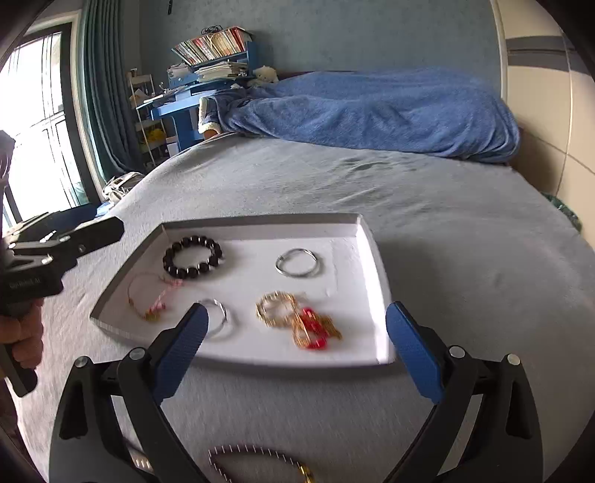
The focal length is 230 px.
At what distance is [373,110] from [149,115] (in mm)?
1976

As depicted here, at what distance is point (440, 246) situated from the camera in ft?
0.891

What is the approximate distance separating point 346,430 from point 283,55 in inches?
74.13

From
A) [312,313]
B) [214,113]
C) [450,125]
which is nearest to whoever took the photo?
[312,313]

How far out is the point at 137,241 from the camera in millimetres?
337

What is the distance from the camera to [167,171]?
587 millimetres

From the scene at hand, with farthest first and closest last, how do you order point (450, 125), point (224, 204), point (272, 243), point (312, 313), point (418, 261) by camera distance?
point (450, 125), point (224, 204), point (272, 243), point (418, 261), point (312, 313)

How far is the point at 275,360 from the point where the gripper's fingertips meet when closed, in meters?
0.074

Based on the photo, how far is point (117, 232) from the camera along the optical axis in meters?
0.126

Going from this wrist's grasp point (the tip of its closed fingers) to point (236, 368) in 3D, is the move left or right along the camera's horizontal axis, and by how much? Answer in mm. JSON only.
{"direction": "left", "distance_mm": 44}

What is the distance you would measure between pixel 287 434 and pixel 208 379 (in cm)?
7.9

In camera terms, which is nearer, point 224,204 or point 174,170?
point 224,204

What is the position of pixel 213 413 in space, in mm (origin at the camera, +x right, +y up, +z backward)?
(-62, -131, -132)

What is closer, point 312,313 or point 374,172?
point 312,313

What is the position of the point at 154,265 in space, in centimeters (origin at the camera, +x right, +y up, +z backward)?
(-19.6, -3.0, -27.8)

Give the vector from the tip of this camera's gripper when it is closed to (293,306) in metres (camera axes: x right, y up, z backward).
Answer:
(-0.002, -0.022, -0.078)

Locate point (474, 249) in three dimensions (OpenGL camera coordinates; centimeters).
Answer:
(26.2, -0.8, -25.7)

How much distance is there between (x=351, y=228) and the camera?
11.14 inches

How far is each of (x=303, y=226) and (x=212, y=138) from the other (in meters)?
0.753

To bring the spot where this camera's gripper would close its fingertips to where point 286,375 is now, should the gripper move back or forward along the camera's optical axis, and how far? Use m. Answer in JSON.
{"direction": "forward", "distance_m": 0.021}

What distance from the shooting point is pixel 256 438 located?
0.117 meters

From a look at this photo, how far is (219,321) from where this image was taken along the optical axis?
0.206 metres

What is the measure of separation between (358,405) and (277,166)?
1.766 feet

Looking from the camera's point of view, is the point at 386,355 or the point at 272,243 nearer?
the point at 386,355

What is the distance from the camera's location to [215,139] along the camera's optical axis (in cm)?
81.8

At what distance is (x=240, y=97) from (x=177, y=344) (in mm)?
1201

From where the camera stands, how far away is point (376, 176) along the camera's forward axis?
0.473 meters
